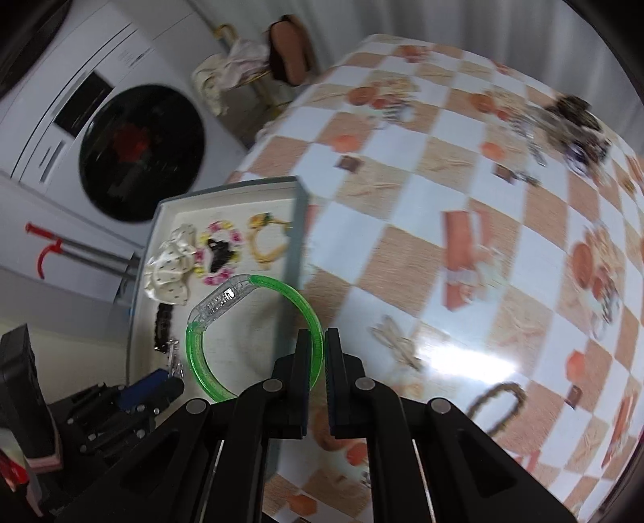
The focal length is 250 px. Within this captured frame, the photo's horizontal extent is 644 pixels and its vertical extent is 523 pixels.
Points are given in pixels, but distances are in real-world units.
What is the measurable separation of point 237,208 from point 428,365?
25.3 centimetres

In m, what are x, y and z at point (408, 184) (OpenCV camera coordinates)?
(0.093, -0.089, 0.223)

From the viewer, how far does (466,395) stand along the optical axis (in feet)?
0.52

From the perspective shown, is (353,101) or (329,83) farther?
(329,83)

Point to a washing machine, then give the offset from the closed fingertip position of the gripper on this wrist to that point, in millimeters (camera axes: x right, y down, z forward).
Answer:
[137, 153], offset (-576, -427, 445)

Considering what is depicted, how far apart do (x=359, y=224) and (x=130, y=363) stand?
321mm

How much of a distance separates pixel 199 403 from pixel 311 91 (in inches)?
15.86

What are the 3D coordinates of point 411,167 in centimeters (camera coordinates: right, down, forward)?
(10.0, -11.1, 22.7)

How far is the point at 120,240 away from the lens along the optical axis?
68.6 centimetres

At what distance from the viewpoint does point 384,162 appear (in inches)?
9.33

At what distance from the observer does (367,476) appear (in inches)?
6.33

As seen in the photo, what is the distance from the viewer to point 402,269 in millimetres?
204

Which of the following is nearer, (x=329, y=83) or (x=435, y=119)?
(x=435, y=119)

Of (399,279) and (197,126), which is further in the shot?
(197,126)

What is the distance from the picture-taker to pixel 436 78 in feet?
0.83

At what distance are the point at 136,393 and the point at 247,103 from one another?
137.6 cm

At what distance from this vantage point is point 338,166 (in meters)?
0.25

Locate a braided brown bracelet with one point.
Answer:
(499, 406)

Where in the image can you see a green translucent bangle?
(282, 284)

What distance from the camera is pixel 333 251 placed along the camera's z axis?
0.23 metres
